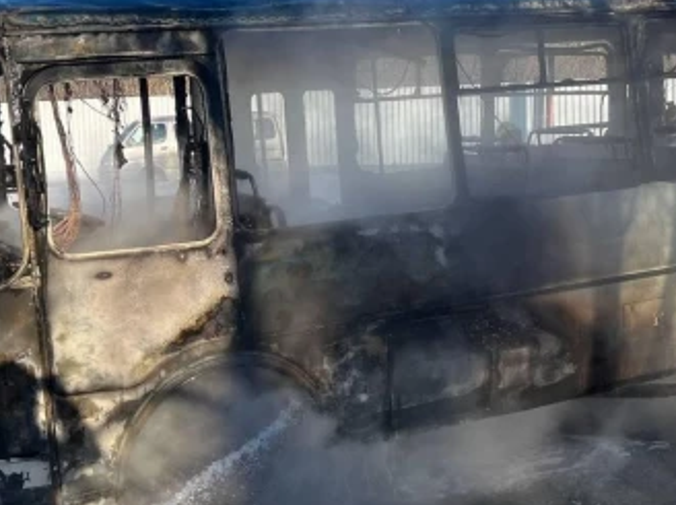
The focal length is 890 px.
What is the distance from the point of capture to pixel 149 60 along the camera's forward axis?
158 inches

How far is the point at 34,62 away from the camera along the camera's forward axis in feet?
12.4

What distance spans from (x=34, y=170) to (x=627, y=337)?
335cm

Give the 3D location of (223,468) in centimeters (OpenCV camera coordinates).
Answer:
(-54, 102, 434)

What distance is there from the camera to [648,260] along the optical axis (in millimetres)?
5157

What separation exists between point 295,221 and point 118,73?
1.12 meters

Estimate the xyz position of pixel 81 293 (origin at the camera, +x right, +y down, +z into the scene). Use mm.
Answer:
(-1113, 175, 3959)

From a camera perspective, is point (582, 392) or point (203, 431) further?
point (582, 392)

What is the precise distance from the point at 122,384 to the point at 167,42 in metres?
1.54

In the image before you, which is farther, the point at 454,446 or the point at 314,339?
the point at 454,446

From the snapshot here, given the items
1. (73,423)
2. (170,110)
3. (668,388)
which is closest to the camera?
(73,423)

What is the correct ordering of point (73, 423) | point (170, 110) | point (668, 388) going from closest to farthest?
point (73, 423) < point (170, 110) < point (668, 388)

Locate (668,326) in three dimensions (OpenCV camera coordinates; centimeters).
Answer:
(196, 44, 527)

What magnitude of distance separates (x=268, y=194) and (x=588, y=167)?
2131mm

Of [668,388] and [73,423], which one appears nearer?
[73,423]

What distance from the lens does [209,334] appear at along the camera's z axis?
165 inches

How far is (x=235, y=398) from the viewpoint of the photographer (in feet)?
14.1

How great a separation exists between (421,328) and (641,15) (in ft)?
7.48

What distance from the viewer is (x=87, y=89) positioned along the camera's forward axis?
4282mm

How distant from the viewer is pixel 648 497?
4.71 meters

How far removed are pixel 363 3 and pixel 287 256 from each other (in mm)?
1357

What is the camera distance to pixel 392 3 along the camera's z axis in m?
4.56

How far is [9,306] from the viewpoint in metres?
3.92
